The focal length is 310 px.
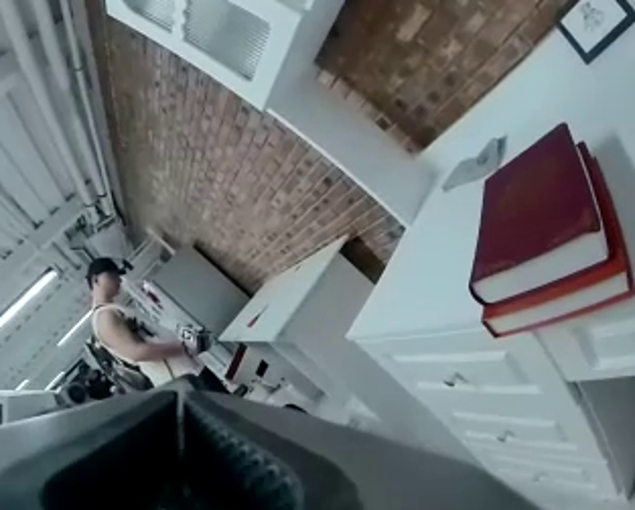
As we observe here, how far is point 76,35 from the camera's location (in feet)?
3.553

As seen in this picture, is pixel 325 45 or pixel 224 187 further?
pixel 224 187

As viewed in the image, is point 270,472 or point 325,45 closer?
point 270,472

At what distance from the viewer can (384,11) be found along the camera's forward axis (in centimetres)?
75.0

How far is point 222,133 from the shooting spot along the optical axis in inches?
55.80

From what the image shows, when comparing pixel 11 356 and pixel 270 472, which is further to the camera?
pixel 11 356

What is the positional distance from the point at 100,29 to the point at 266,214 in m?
1.431

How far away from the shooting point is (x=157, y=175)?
2106 millimetres

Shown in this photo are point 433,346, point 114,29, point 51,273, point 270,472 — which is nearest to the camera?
point 270,472

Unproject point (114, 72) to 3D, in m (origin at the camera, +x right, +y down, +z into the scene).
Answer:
(-1.111, -1.130, 1.385)

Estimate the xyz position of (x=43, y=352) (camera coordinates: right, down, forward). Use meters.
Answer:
(-4.124, 1.655, 3.398)

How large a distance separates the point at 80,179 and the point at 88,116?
0.650 meters

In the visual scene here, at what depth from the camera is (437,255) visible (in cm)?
66.6

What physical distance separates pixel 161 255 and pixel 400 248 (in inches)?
121.64

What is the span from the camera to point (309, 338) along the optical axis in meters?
1.274

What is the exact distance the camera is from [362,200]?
1326 millimetres

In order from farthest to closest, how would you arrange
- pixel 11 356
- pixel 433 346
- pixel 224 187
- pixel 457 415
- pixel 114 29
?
pixel 11 356 → pixel 224 187 → pixel 114 29 → pixel 457 415 → pixel 433 346

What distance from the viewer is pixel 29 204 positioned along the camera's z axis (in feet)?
6.562

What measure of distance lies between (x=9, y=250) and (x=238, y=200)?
2.628m

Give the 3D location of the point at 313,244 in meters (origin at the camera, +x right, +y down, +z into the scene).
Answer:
(-0.020, -0.055, 1.747)

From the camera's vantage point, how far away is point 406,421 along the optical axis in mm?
1333

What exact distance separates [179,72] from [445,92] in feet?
3.641

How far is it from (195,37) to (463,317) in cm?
88.0
